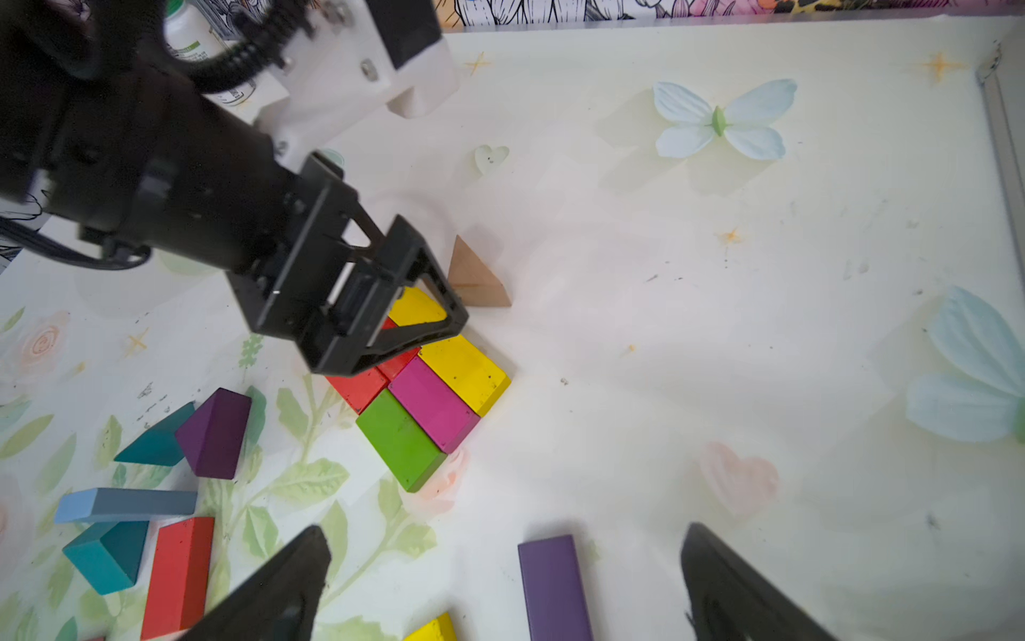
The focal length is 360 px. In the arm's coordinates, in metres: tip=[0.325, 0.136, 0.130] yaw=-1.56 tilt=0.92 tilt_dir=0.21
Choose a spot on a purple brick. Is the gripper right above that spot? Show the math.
Purple brick: pixel (554, 588)
Going straight down, the gripper lands at: (557, 525)
Gap right in the image ≈ -0.001 m
Gap up in the image ≈ -0.026 m
Image right, in the arm's axes = (cos(yaw), sin(yaw)) = (cos(-1.56), sin(-1.56)) = (0.011, -1.000)
Image up, in the arm's axes = (-sin(yaw), cos(yaw)) = (1.000, 0.011)
Move = gap right × image right + gap up × image up = -0.001 × (0.011, -1.000) + (-0.026) × (1.000, 0.011) = (-0.026, 0.001) m
Goal = tip + move = (0.325, 0.136) + (-0.026, 0.001) = (0.299, 0.137) m
Length of the move = √((-0.026)² + 0.001²) = 0.026 m
Lined up (within 0.02 m)? 0.026 ≥ 0.02, so no
